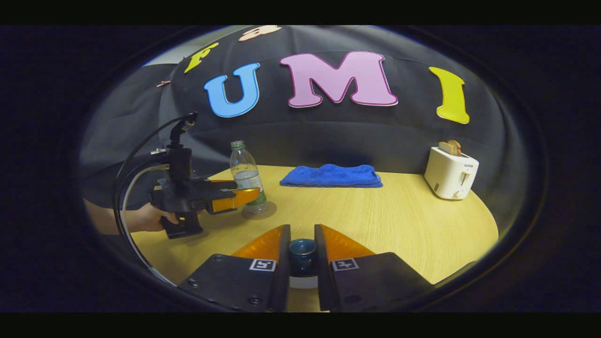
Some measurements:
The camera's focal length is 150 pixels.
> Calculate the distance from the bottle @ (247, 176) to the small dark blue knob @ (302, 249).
26.3 cm
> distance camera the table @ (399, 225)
27.7 cm
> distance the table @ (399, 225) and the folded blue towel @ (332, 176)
31.2 cm
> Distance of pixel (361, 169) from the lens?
55.8 cm
